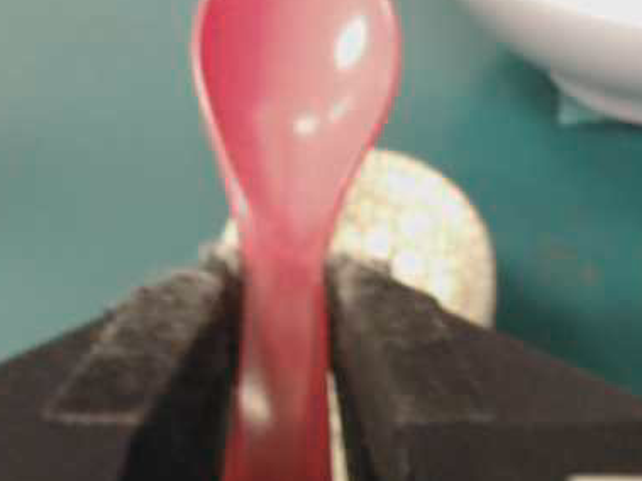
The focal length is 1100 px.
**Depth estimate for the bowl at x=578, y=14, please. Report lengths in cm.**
24.0 cm

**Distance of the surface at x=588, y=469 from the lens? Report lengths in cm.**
8.1 cm

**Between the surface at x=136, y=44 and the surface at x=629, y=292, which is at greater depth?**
the surface at x=136, y=44

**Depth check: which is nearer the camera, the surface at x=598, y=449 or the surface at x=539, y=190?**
the surface at x=598, y=449

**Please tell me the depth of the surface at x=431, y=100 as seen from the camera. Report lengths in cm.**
32.2 cm

